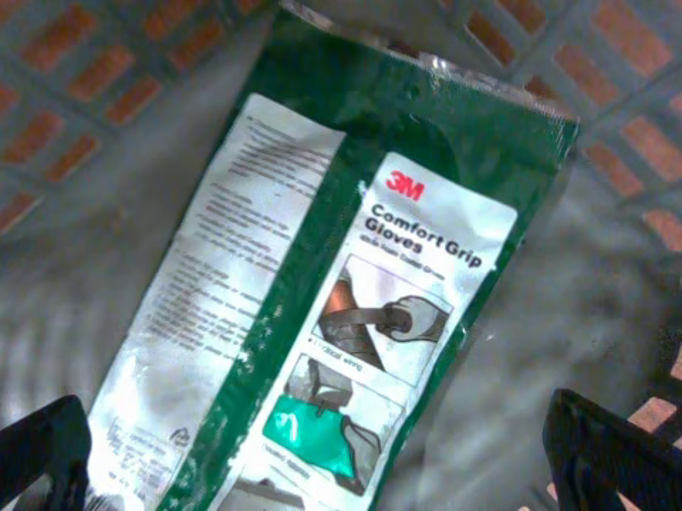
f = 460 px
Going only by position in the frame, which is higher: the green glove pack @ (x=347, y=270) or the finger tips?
the green glove pack @ (x=347, y=270)
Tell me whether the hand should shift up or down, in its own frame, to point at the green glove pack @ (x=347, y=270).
down
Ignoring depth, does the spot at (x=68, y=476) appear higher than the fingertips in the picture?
no
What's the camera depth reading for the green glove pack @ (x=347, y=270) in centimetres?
20.0
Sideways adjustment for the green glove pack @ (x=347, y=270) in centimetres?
1.3 to the right
